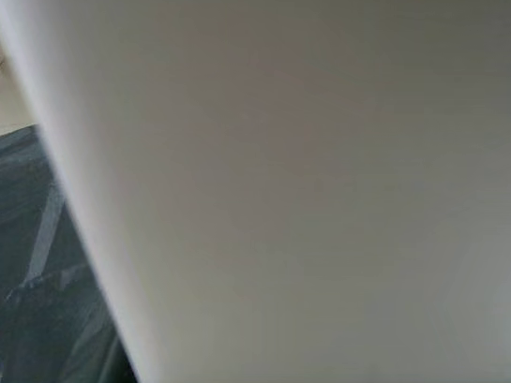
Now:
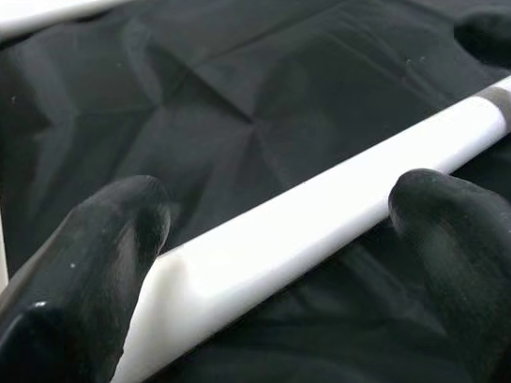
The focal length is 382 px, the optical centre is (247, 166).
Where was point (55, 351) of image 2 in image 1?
on the gripper
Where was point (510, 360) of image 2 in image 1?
on the gripper
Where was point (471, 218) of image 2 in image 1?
on the gripper
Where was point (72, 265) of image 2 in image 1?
on the gripper
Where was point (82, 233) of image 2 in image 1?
on the gripper
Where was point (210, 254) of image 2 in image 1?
out of view
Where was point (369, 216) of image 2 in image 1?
out of view
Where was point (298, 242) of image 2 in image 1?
out of view
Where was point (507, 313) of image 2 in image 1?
on the gripper
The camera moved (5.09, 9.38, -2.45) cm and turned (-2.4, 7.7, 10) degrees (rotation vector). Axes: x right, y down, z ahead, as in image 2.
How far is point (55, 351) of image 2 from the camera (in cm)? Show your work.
Match in image 1: it moves with the camera, so can't triangulate
Depth by eye ≈ 5.6 cm
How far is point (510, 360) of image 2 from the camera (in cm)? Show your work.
Match in image 1: it moves with the camera, so can't triangulate
Depth by eye ≈ 6.1 cm
